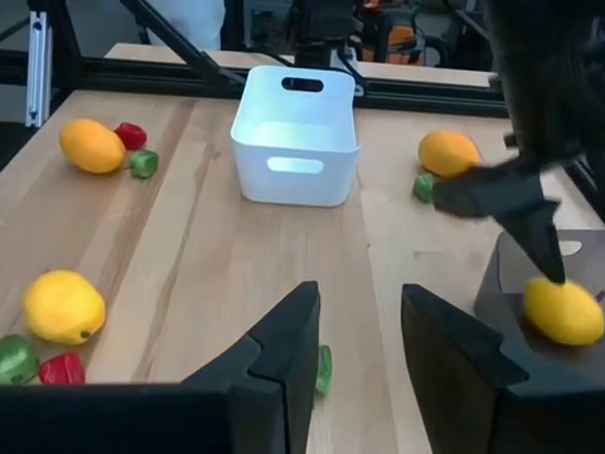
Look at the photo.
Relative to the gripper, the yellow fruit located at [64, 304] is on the left.
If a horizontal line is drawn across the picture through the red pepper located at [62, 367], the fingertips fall above it.
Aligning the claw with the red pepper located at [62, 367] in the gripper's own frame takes 0.198 metres left and 0.138 metres down.
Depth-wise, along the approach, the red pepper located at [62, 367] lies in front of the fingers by 0.140 metres.
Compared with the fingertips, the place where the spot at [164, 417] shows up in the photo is lower.
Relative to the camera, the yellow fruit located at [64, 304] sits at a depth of 0.302 metres.
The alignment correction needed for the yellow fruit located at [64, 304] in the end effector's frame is 0.204 metres left and 0.103 metres down.
